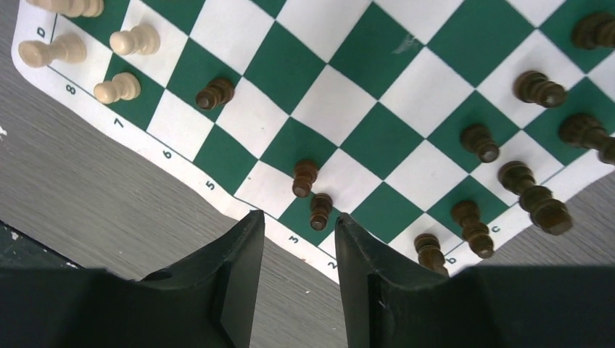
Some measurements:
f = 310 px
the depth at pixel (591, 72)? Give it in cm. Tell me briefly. About 15.8 cm.
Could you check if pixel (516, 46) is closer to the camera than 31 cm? Yes.
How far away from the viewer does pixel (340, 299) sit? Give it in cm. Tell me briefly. About 26.4 cm.
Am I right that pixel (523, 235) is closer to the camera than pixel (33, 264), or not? Yes.
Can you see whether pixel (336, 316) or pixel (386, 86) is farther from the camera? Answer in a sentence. Pixel (336, 316) is the more distant one.
